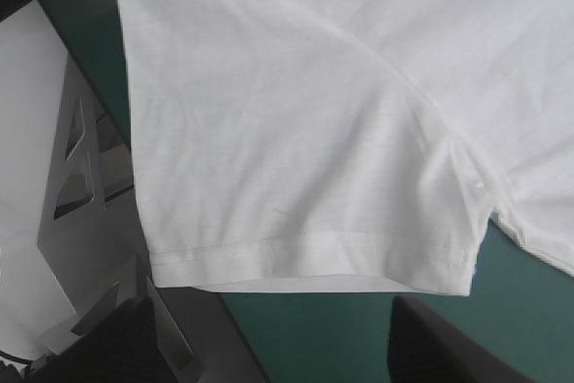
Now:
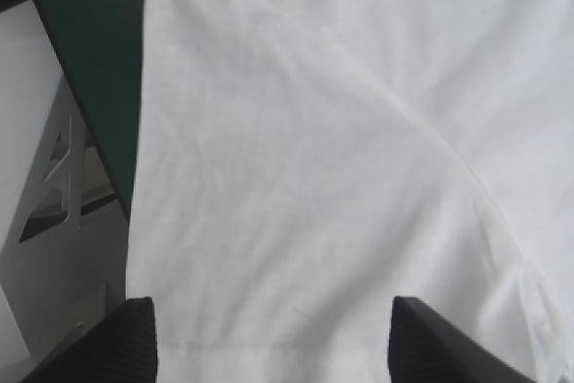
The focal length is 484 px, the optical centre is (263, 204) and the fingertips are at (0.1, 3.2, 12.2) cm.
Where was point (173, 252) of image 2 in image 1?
[171, 177]
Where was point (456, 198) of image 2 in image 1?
[391, 96]
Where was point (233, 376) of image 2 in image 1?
[233, 268]
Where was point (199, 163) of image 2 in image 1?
[180, 103]
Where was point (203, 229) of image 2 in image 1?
[192, 156]
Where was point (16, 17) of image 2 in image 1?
[22, 16]
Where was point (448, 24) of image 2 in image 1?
out of view
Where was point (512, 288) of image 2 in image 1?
[445, 158]
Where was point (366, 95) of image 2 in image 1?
[305, 25]
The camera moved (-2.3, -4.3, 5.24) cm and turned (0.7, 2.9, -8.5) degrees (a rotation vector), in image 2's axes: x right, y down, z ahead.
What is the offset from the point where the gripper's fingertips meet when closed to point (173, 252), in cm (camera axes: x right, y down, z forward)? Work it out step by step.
In image 1: (171, 177)
Lens distortion: small
With the camera's turn undone = (171, 177) rotated by (-0.7, -2.9, 8.5) degrees = (150, 167)
Disparity in y = 167 - 252 = -85 px
Pixels from centre = 167 - 204 = -37 px
Depth = (focal length * move down - pixels from centre * move ahead) / disparity = (484 * (-4.3) - (-37) * 5.24) / (-85) = (-2081.2 - (-193.88)) / (-85) = -1887.32 / (-85) = 22.2 cm
Right of the camera = (x - centre x) * depth / focal length = (173 - 263) * 22.2 / 484 = -4.1 cm
Down from the camera = (y - centre y) * depth / focal length = (252 - 204) * 22.2 / 484 = 2.2 cm
Offset = (right, down, depth) - fingertips = (-4.1, 2.2, 22.2) - (0.1, 3.2, 12.2) = (-4.2, -1.0, 10.0) cm
Would the fingertips close on that exact spot? no
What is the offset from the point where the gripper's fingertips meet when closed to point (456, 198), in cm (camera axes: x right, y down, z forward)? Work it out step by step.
In image 1: (391, 96)
Lens distortion: small
With the camera's turn undone = (391, 96) rotated by (-0.7, -2.9, 8.5) degrees = (379, 121)
Disparity in x = 379 - 456 = -77 px
Pixels from centre = 379 - 263 = 116 px
Depth = (focal length * move right - pixels from centre * move ahead) / disparity = (484 * (-2.3) - 116 * 5.24) / (-77) = (-1113.2 - 607.84) / (-77) = -1721.04 / (-77) = 22.4 cm
Right of the camera = (x - centre x) * depth / focal length = (456 - 263) * 22.4 / 484 = 8.9 cm
Down from the camera = (y - centre y) * depth / focal length = (198 - 204) * 22.4 / 484 = -0.3 cm
Offset = (right, down, depth) - fingertips = (8.9, -0.3, 22.4) - (0.1, 3.2, 12.2) = (8.8, -3.5, 10.2) cm
Would the fingertips close on that exact spot? no
